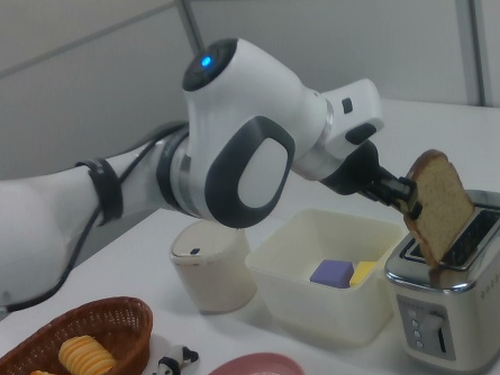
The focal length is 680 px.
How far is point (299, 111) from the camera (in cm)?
69.3
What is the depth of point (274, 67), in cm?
67.0
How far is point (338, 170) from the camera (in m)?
0.768
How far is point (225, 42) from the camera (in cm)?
66.7
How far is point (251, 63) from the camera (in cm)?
64.8
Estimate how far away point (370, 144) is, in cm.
79.4
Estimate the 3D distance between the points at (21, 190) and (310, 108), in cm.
29.0
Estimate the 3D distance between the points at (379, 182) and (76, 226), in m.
0.333
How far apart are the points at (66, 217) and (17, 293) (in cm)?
12.0
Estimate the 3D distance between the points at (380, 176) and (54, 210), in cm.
36.7
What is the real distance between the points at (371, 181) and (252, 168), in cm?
18.5
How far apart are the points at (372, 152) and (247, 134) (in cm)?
18.4
